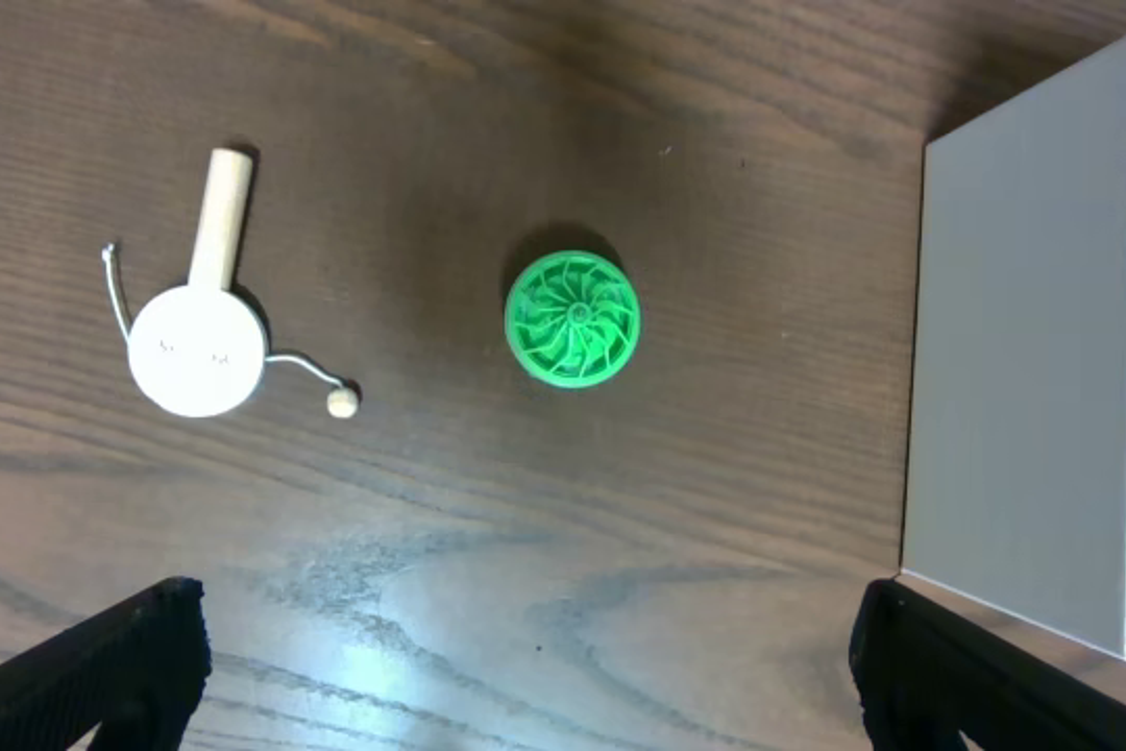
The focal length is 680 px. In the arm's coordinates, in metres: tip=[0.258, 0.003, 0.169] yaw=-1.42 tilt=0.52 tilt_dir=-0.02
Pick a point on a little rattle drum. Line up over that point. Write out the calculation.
Little rattle drum: at (197, 341)
Where the gripper would land: (475, 485)
Gap right in the picture ≈ -0.107 m
Gap up in the picture ≈ 0.057 m
Picture right, in the arm's axes = (cos(yaw), sin(yaw)) = (cos(-1.42), sin(-1.42)) = (0.150, -0.989)
Picture up, in the arm's axes = (-sin(yaw), cos(yaw)) = (0.989, 0.150)
Move = gap right × picture right + gap up × picture up = -0.107 × (0.150, -0.989) + 0.057 × (0.989, 0.150) = (0.040, 0.114) m
New position = tip + move = (0.258, 0.003) + (0.040, 0.114) = (0.298, 0.117) m
Distance to move = √(0.040² + 0.114²) = 0.121 m
Lined up already (within 0.02 m)? 0.121 ≥ 0.02, so no
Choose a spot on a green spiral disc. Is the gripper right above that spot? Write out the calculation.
Green spiral disc: at (572, 305)
Where the gripper would land: (475, 485)
Gap right in the picture ≈ 0.035 m
Gap up in the picture ≈ 0.070 m
Picture right, in the arm's axes = (cos(yaw), sin(yaw)) = (cos(-1.42), sin(-1.42)) = (0.150, -0.989)
Picture up, in the arm's axes = (-sin(yaw), cos(yaw)) = (0.989, 0.150)
Move = gap right × picture right + gap up × picture up = 0.035 × (0.150, -0.989) + 0.070 × (0.989, 0.150) = (0.074, -0.024) m
New position = tip + move = (0.258, 0.003) + (0.074, -0.024) = (0.332, -0.021) m
Distance to move = √(0.074² + (-0.024)²) = 0.078 m
Lined up (within 0.02 m)? 0.078 ≥ 0.02, so no
